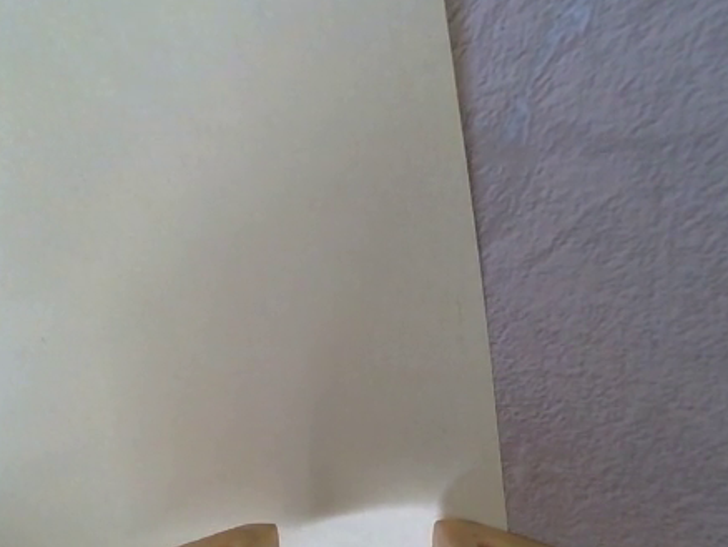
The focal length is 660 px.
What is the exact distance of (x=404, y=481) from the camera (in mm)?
92

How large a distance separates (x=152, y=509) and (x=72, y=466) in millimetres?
25

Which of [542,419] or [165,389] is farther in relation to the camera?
[165,389]

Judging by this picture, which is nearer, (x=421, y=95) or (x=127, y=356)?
(x=421, y=95)

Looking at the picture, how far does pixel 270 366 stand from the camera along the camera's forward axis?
0.099 meters

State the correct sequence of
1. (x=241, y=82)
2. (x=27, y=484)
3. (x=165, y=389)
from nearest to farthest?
(x=241, y=82), (x=165, y=389), (x=27, y=484)

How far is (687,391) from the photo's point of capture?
0.061m

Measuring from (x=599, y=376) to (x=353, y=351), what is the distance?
33 mm

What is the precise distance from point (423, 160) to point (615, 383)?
31 mm

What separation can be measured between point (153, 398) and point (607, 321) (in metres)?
0.089

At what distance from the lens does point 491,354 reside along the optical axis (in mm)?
75

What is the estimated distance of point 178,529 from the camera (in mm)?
134

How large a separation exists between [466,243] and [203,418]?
66 millimetres

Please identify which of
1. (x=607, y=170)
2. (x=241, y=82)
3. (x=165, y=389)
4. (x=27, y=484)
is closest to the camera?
(x=607, y=170)

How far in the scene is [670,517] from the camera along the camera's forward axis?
6.6 cm

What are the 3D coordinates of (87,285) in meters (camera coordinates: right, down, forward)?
(-0.052, 0.002, 0.123)

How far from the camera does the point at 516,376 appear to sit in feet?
0.240

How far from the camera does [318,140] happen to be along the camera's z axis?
80 mm

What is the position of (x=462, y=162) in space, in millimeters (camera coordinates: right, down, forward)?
(10, -11, 69)

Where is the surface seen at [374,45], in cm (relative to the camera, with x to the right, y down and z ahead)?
(0.1, -2.4, 7.1)

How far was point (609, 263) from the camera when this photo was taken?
0.062 metres

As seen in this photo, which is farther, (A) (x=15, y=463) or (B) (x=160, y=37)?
(A) (x=15, y=463)
